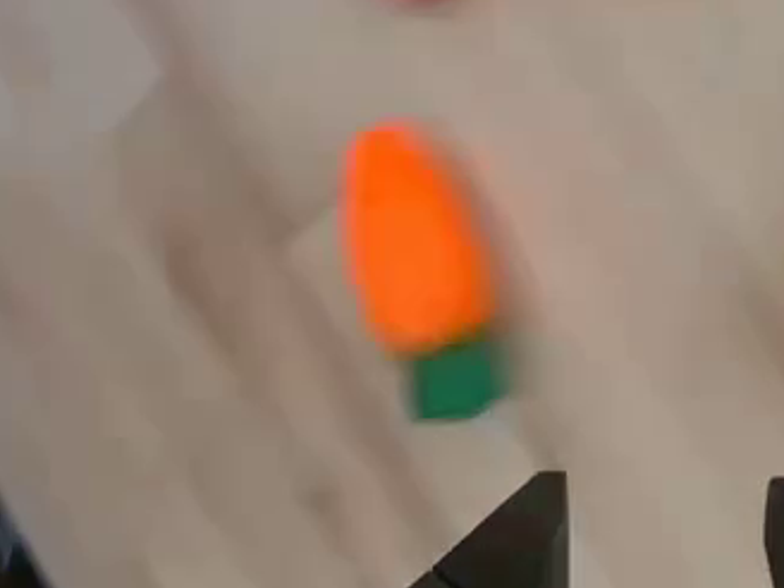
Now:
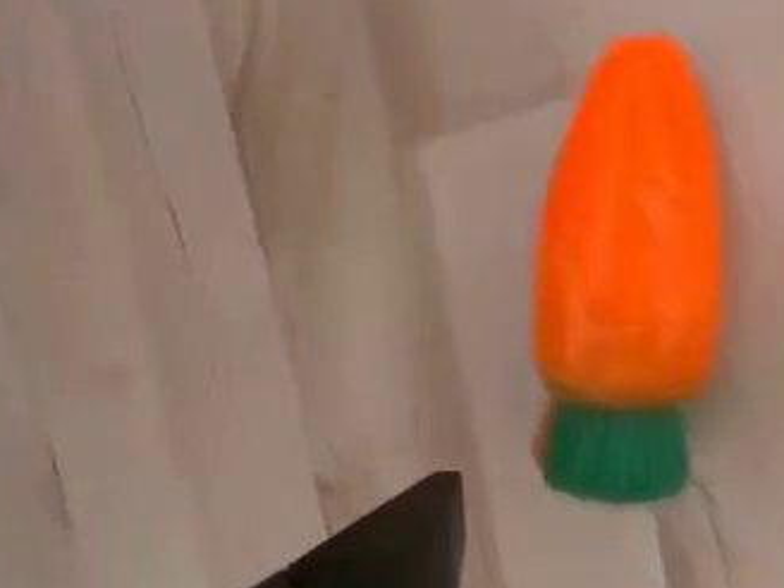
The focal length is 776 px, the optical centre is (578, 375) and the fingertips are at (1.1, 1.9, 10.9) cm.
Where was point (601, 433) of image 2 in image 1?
[441, 374]
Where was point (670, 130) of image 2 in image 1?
[405, 178]
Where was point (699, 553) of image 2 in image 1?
[552, 439]
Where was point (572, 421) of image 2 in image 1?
[420, 373]
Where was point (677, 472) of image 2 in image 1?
[500, 382]
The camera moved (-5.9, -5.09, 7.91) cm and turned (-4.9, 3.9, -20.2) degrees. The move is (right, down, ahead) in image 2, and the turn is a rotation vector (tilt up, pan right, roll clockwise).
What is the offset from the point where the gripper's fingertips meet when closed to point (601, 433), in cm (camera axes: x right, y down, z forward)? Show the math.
Match in image 1: (441, 374)
Lens distortion: small
With the camera's turn undone = (441, 374) rotated by (4.9, -3.9, 20.2) degrees = (407, 251)
Parallax in x = 407 - 601 = -194 px
Pixels from centre = 407 - 578 = -171 px
Depth = (focal length * move right - pixels from centre * move ahead) / parallax = (776 * (-5.9) - (-171) * 7.91) / (-194) = (-4578.4 - (-1352.61)) / (-194) = -3225.79 / (-194) = 16.6 cm
Right of the camera = (x - centre x) * depth / focal length = (601 - 578) * 16.6 / 776 = 0.5 cm
Down from the camera = (y - centre y) * depth / focal length = (433 - 375) * 16.6 / 776 = 1.2 cm
Offset = (right, down, depth) - fingertips = (0.5, 1.2, 16.6) - (1.1, 1.9, 10.9) = (-0.6, -0.7, 5.7) cm
Between the fingers? no
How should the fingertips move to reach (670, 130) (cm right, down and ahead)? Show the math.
Match in image 1: (405, 178)
Lens distortion: small
With the camera's turn undone = (405, 178) rotated by (4.9, -3.9, 20.2) degrees = (439, 44)
Parallax in x = 439 - 670 = -231 px
Pixels from centre = 439 - 578 = -139 px
Depth = (focal length * move right - pixels from centre * move ahead) / parallax = (776 * (-5.9) - (-139) * 7.91) / (-231) = (-4578.4 - (-1099.49)) / (-231) = -3478.91 / (-231) = 15.1 cm
Right of the camera = (x - centre x) * depth / focal length = (670 - 578) * 15.1 / 776 = 1.8 cm
Down from the camera = (y - centre y) * depth / focal length = (130 - 375) * 15.1 / 776 = -4.8 cm
Offset = (right, down, depth) - fingertips = (1.8, -4.8, 15.1) - (1.1, 1.9, 10.9) = (0.7, -6.7, 4.2) cm
Between the fingers? no
